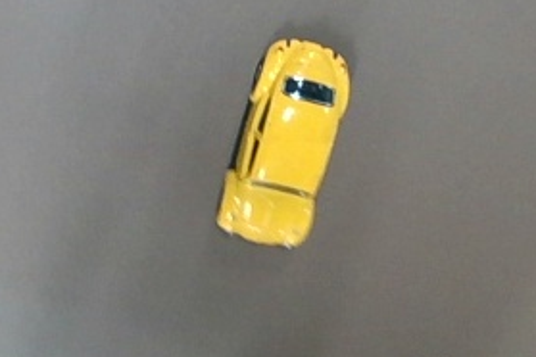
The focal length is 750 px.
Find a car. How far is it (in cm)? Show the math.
Position in the image: (285, 141)
Opposite edges: (256, 243), (315, 42)
Size in the image = sqrt((315 - 256)^2 + (243 - 42)^2) = 209 px
Physical size ≈ 10.8 cm
Depth = focal length * physical size / size in the image = 750 * 10.8 / 209 = 38.8 cm
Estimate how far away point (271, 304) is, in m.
0.417
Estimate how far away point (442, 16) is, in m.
0.389
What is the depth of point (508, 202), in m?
0.415
